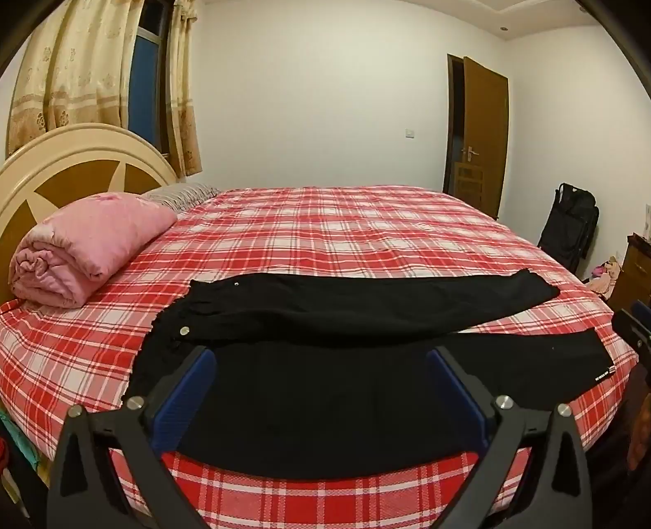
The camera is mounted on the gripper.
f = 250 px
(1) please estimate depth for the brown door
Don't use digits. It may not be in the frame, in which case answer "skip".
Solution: Seven feet
